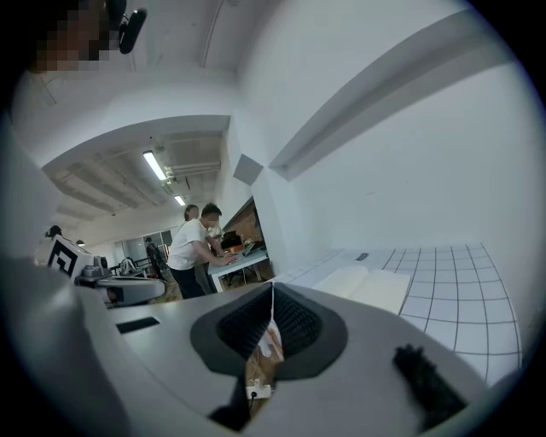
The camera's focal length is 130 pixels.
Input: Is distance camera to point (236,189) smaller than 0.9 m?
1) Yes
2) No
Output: 2) No
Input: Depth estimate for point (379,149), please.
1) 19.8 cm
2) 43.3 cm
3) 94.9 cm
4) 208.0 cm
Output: 2) 43.3 cm
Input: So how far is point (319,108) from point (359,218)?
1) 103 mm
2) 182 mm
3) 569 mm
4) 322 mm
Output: 3) 569 mm
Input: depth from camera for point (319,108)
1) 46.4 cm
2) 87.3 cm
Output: 1) 46.4 cm
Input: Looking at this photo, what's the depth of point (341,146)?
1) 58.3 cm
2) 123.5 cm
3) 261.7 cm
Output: 1) 58.3 cm
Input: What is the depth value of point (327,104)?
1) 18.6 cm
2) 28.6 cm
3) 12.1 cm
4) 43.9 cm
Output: 4) 43.9 cm
